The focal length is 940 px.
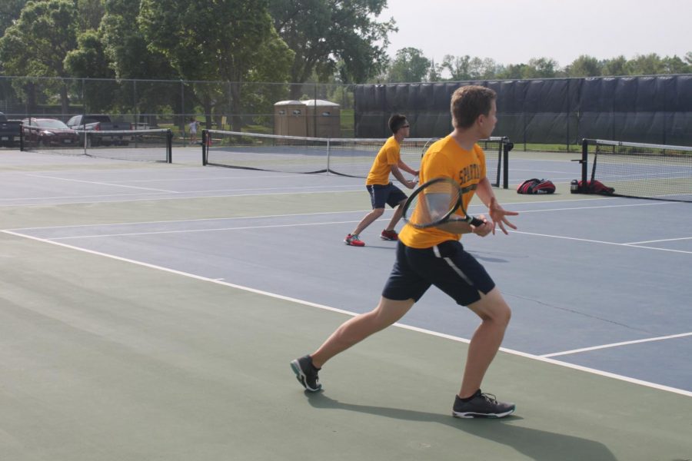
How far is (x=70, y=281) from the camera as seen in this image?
8.83m

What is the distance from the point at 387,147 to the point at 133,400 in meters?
7.00

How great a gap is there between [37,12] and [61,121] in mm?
31526

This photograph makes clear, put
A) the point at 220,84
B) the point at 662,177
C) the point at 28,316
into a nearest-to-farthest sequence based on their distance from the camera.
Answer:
the point at 28,316 → the point at 662,177 → the point at 220,84

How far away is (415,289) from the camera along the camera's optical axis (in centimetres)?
500

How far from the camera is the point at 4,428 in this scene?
15.4 ft

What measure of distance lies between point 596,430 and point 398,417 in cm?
100

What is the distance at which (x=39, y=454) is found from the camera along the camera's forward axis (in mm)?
4340

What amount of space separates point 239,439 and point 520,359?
230 cm

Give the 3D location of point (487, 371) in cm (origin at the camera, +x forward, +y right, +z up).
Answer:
(584, 88, -88)

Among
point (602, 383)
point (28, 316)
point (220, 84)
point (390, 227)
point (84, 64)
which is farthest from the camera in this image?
point (84, 64)

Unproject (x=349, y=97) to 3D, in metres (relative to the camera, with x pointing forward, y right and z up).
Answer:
(46.41, 0.17, 6.55)

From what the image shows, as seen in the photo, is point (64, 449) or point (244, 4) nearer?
point (64, 449)

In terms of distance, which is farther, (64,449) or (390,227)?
(390,227)

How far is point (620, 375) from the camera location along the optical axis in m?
5.78

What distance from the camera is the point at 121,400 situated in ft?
17.0

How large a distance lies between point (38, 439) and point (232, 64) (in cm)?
4407

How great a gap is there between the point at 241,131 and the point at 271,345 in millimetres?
38263

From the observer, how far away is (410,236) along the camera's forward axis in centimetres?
492

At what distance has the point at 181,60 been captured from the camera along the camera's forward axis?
153 ft

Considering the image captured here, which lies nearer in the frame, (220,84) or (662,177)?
(662,177)

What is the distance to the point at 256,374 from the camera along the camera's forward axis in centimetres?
577

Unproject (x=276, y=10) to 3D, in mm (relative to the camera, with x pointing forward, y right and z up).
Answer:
(67250, -4977, 15757)
